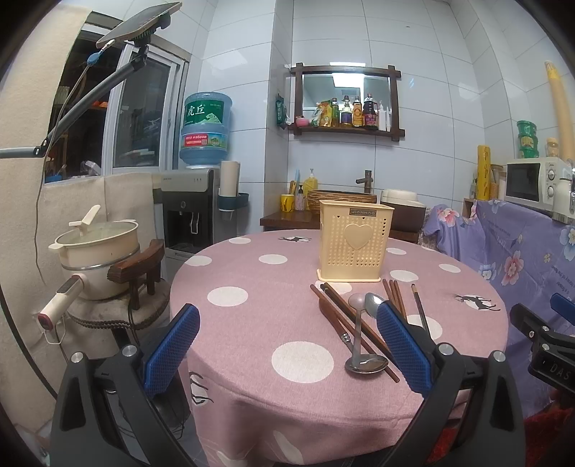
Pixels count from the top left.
Which one's further back, the ladle near [365, 360] or pixel [251, 146]?
A. pixel [251, 146]
B. the ladle near [365, 360]
A

From the viewpoint of this shot, is the table near [251, 323] under 14 cm away?
A. Yes
B. No
B

how far behind pixel [222, 410], depth-wise, is pixel [423, 160]?
A. 101.8 cm
B. 180.0 cm
A

